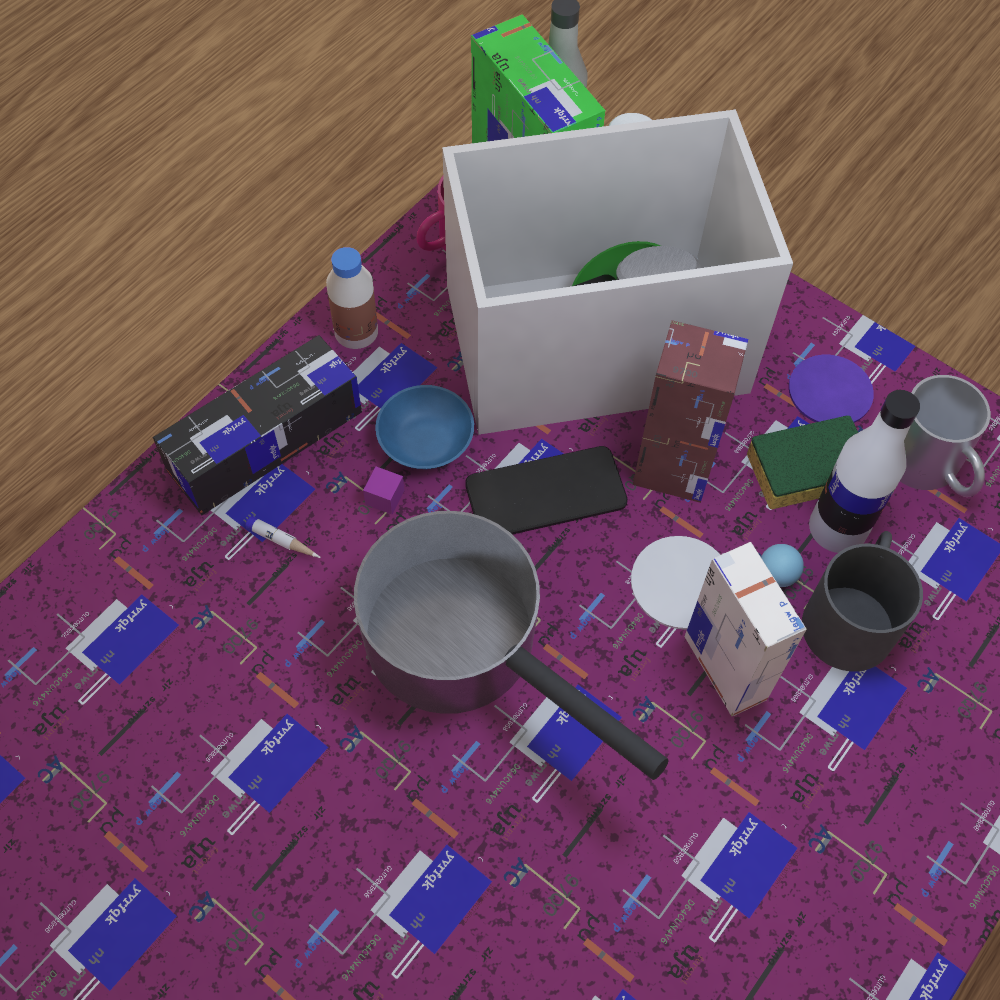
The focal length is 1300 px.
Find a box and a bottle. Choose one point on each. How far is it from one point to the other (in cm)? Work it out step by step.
Box: at (688, 409), depth ≈ 120.4 cm
Bottle: at (864, 476), depth ≈ 119.1 cm
Difference across the image ≈ 17.2 cm
Depth difference = 120.4 - 119.1 = 1.3 cm
Straight-line distance = √(difference across the image² + depth difference²) = √(17.2² + 1.3²) = 17.2 cm
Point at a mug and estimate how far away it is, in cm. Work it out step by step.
Pixel: (947, 419)
Edge pixels: (941, 487), (952, 376)
Apparent size = √((952 - 941)² + (487 - 376)²) = 112 px
Actual size ≈ 11.5 cm
Depth = focal length × actual size / apparent size = 1300 × 11.5 / 112 = 133.5 cm
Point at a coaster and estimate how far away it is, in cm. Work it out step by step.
Pixel: (830, 388)
Edge pixels: (789, 387), (872, 389)
Apparent size = √((872 - 789)² + (389 - 387)²) = 83 px
Actual size ≈ 9.0 cm
Depth = focal length × actual size / apparent size = 1300 × 9.0 / 83 = 141.0 cm
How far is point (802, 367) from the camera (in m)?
1.420
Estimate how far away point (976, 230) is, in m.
2.422
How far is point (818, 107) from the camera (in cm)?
256.9
